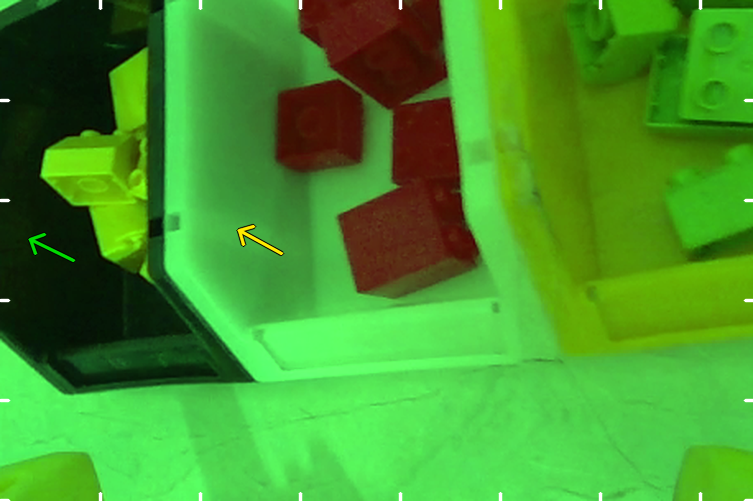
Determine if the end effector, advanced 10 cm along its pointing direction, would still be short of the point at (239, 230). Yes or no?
Yes.
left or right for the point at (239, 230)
Left.
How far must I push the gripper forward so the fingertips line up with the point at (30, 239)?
20.2 cm.
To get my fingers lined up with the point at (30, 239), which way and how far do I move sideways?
16.4 cm left.
